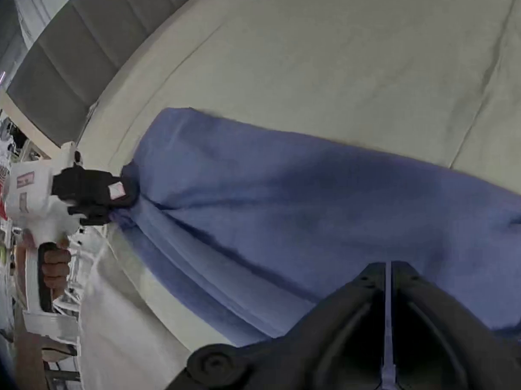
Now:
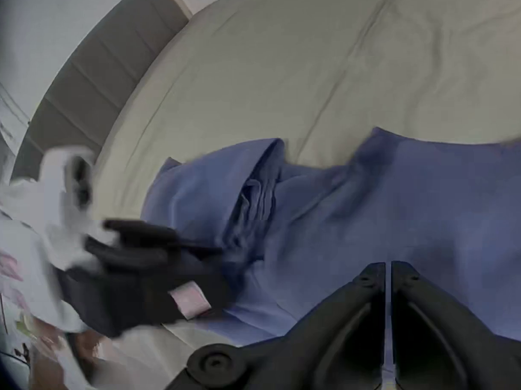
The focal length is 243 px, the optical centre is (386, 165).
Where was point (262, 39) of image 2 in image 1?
[359, 7]
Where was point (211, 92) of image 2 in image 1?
[284, 48]
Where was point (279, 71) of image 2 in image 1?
[393, 57]
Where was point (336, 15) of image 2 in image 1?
[456, 13]
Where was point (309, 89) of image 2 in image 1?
[442, 97]
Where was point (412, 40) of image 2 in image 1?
out of view
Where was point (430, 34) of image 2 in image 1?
out of view
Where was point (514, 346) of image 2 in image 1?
on the gripper
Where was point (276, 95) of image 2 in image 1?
[393, 87]
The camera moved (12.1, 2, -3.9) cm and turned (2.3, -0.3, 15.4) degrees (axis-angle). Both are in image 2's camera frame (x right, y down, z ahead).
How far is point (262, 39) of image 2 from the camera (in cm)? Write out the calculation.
Same point in image 1: (359, 7)
Lens distortion: too large to triangulate
Depth by eye: about 35.7 cm
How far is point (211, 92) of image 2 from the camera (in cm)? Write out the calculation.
Same point in image 1: (284, 48)
Lens distortion: too large to triangulate
Depth by eye: about 31.7 cm
